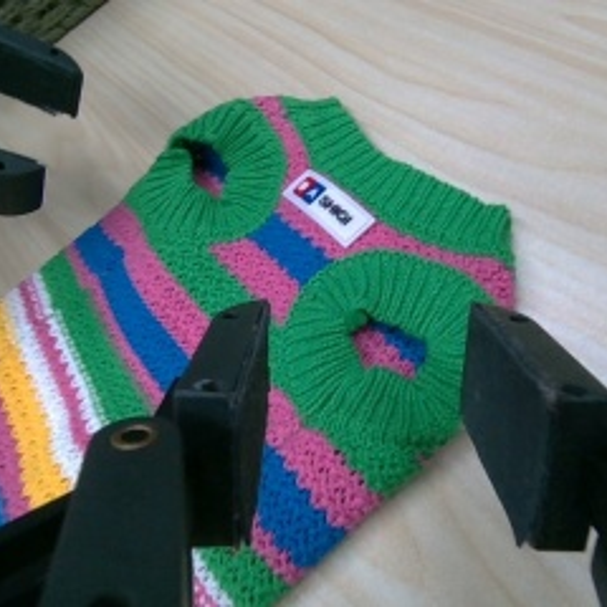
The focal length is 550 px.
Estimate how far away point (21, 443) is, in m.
0.190
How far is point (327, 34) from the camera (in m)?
0.247
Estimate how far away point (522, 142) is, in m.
0.187
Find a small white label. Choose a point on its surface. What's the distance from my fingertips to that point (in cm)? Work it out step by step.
Where the fingertips would meet: at (356, 345), depth ≈ 11.2 cm
Small white label: at (330, 208), depth ≈ 18.6 cm
Ahead = object depth - fingertip depth = 18.6 - 11.2 = 7.4 cm
Right of the fingertips ≈ -0.3 cm
Down from the fingertips ≈ -4.1 cm
Distance = √(ahead² + right² + down²) = √(7.4² + (-0.3)² + (-4.1)²) = 8.5 cm
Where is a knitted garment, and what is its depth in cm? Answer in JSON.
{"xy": [213, 239], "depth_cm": 19.8}
